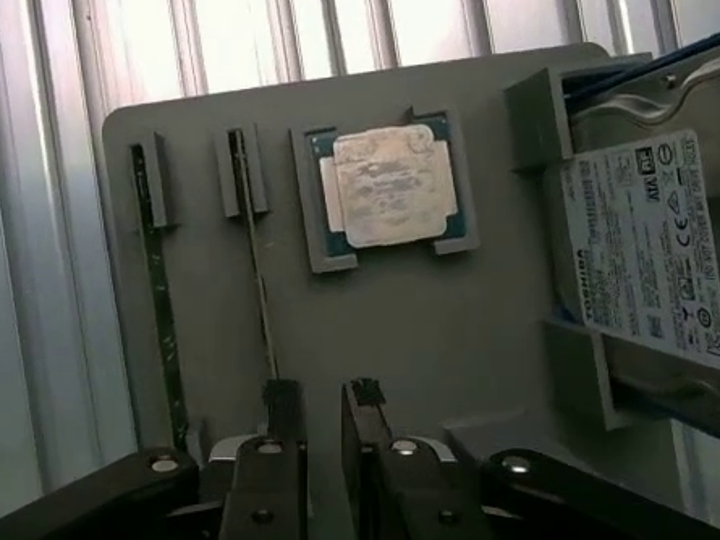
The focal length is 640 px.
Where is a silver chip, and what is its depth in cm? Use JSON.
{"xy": [389, 186], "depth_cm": 23.7}
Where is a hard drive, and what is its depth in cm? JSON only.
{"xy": [665, 244], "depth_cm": 17.5}
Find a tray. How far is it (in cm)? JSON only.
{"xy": [413, 348], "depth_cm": 24.8}
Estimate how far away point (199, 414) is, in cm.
24.4
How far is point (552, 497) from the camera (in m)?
0.091
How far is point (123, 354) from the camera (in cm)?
25.1
